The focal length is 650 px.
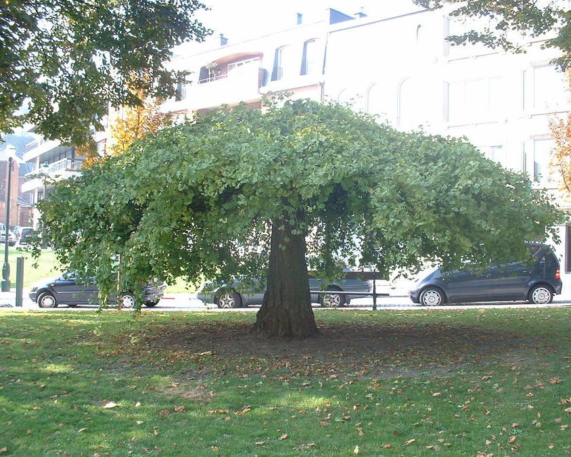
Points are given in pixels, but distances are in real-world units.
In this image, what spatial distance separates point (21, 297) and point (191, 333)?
1165 cm

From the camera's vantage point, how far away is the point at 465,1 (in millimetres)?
11477

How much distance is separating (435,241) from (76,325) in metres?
7.74

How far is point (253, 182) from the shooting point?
8141 millimetres

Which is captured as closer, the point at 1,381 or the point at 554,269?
the point at 1,381

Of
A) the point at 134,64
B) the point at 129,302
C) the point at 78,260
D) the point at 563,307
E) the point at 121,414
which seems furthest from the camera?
the point at 129,302

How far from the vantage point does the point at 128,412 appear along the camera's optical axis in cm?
670

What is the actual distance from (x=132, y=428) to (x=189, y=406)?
0.87 metres

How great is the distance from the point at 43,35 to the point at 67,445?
31.3ft

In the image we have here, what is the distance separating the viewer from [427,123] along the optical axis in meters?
11.6

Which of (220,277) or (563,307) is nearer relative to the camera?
(220,277)

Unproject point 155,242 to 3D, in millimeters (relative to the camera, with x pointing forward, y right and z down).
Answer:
(8633, -1740, 181)

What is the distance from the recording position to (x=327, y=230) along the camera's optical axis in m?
12.0

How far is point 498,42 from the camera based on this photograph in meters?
11.7

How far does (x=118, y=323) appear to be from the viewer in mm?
13164

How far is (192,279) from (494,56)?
23.0m

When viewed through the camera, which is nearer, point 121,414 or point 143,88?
point 121,414

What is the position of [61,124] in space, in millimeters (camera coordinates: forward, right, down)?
(13711, -4759, -2211)

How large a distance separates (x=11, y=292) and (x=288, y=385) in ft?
74.8

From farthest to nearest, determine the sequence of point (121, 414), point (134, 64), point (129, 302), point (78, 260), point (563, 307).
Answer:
point (129, 302)
point (563, 307)
point (134, 64)
point (78, 260)
point (121, 414)

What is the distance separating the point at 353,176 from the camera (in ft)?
28.2

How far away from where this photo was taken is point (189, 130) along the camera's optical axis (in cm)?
1016

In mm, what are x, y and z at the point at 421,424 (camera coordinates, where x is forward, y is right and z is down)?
(6176, 1296, 1869)
